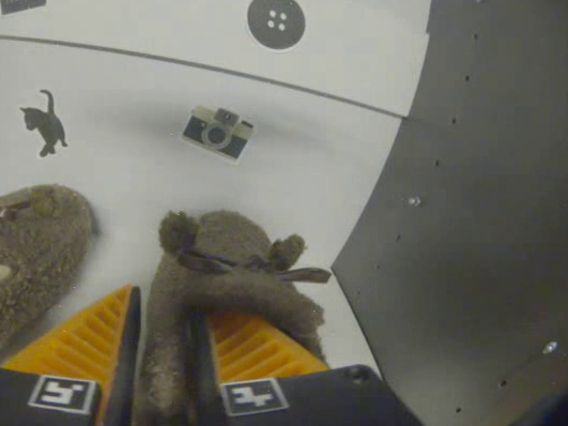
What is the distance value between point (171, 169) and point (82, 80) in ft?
0.298

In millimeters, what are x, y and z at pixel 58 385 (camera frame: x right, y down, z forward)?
(-49, 55, 63)

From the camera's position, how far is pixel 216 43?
183 mm

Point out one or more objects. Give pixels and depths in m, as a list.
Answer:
- white back wall [134, 127]: 0.198 m

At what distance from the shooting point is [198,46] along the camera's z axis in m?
0.181

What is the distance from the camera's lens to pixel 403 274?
228 millimetres

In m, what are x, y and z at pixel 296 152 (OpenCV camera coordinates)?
(0.010, -0.047, 0.236)

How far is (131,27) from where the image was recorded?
16.3 centimetres

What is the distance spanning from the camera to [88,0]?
14.5 centimetres

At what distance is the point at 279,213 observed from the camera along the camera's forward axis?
0.260m

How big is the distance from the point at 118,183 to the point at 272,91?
5.02 inches

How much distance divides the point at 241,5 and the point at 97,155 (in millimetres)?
149

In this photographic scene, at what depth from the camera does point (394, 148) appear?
10.11 inches

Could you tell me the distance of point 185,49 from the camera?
18.0 centimetres

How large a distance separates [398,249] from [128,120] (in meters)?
0.212

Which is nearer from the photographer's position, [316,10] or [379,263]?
[316,10]

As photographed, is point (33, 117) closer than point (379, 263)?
Yes
